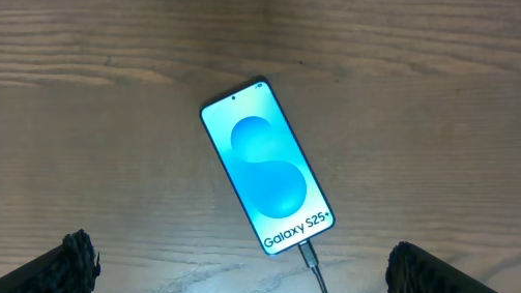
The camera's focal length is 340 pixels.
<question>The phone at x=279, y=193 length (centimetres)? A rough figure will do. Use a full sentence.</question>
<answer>The length of the phone at x=279, y=193 is about 16 centimetres.</answer>
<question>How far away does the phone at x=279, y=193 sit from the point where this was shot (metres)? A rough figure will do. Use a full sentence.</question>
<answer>The estimated depth of the phone at x=279, y=193 from the camera is 0.32 metres.</answer>
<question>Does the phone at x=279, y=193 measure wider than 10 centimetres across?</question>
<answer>No</answer>
